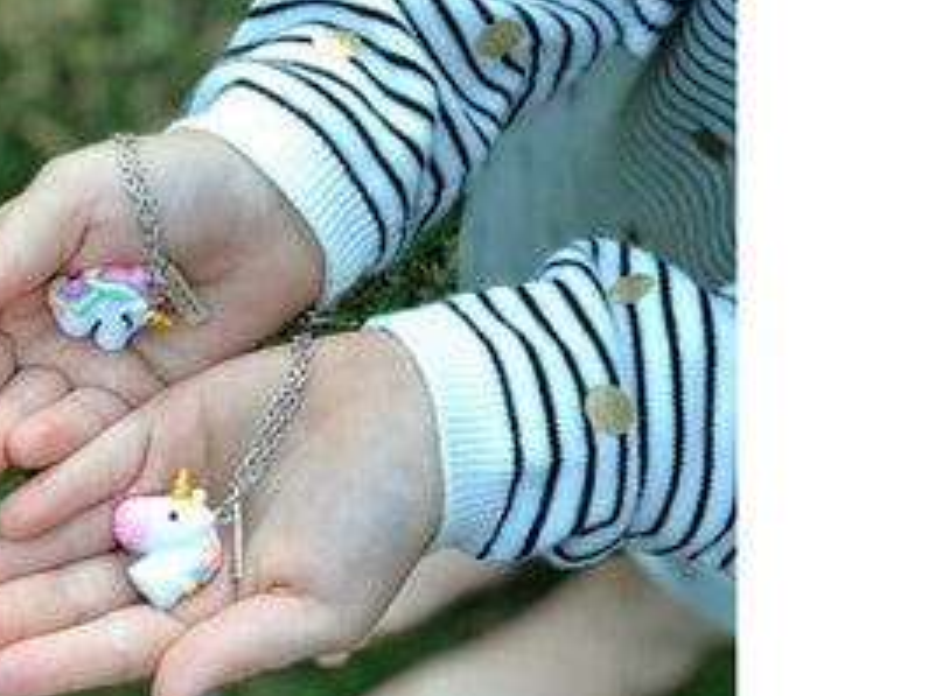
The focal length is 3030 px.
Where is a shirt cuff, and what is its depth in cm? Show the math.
Pixel: (460, 421)
Edge pixels: (432, 306), (488, 550)
Apparent span = √((488 - 432)² + (550 - 306)²) = 250 px
True span ≈ 5.6 cm
Depth = focal length × true span / apparent span = 3030 × 5.6 / 250 = 67.9 cm
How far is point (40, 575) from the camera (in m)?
0.693
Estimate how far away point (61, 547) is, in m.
0.694
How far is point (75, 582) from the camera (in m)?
0.689
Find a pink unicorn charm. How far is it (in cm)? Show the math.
Pixel: (169, 543)
Edge pixels: (173, 480), (173, 606)
Apparent span = 606 - 480 = 126 px
True span ≈ 2.8 cm
Depth = focal length × true span / apparent span = 3030 × 2.8 / 126 = 67.3 cm
